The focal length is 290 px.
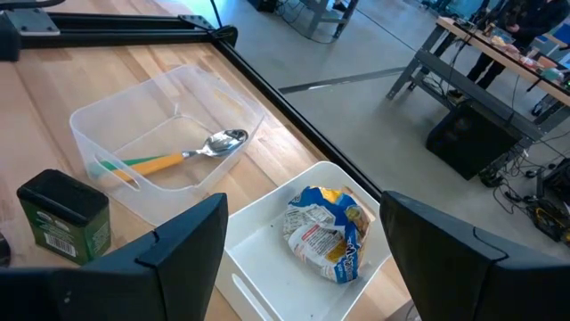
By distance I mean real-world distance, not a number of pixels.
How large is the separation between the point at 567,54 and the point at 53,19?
3.99 m

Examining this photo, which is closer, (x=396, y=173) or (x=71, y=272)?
(x=71, y=272)

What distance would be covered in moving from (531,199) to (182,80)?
3.15 metres

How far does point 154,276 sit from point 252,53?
8.880 feet

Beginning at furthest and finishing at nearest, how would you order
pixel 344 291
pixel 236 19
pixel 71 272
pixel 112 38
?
pixel 236 19, pixel 112 38, pixel 344 291, pixel 71 272

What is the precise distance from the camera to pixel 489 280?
0.06 meters

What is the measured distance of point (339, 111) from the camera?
2429 mm

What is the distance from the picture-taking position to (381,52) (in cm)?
389.6

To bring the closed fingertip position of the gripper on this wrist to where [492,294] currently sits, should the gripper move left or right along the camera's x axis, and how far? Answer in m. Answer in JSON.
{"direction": "right", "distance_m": 0.032}

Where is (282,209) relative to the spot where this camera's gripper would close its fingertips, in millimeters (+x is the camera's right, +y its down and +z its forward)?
(-12, 49, 280)

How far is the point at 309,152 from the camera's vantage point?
1.697ft

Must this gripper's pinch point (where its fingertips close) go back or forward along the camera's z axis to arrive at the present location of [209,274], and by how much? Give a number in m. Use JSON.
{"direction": "back", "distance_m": 0.022}

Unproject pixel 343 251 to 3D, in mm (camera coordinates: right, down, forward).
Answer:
(63, 97, 306)

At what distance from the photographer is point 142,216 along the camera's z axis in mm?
324

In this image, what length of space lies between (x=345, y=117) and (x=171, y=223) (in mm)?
2414

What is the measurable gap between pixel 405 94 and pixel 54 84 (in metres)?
3.29

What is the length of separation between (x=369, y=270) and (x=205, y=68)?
0.46 metres

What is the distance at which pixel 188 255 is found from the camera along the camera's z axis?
0.07m

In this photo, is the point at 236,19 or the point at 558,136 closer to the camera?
the point at 236,19

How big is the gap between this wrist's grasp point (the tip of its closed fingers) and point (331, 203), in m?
0.20

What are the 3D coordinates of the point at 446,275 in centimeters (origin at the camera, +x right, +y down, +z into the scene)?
(4.1, 2.9, 7.1)

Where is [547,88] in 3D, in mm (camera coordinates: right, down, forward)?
(1874, -500, 2034)

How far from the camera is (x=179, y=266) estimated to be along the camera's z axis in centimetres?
6.7

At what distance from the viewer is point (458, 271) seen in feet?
0.22

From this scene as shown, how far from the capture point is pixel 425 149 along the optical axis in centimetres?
252.7

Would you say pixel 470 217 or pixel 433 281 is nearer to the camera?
pixel 433 281

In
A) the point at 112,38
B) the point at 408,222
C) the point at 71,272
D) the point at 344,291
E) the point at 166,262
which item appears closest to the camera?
the point at 71,272
